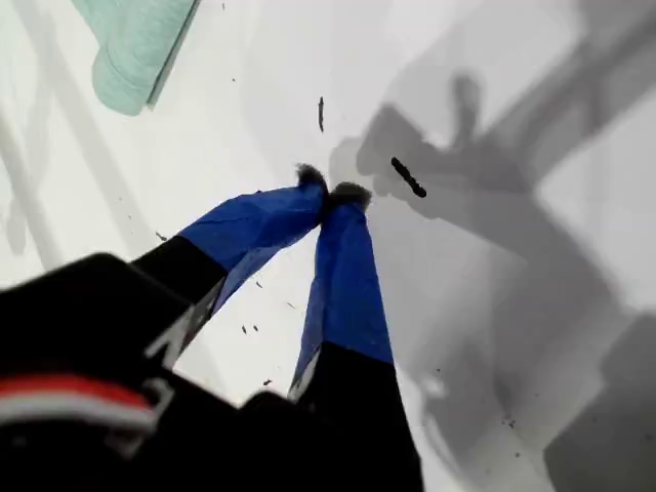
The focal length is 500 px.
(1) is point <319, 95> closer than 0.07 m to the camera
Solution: Nope
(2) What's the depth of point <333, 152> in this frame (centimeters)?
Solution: 16.8 cm
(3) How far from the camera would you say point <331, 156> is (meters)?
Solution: 0.169 m
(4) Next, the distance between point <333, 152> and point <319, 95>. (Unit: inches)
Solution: 0.7 in
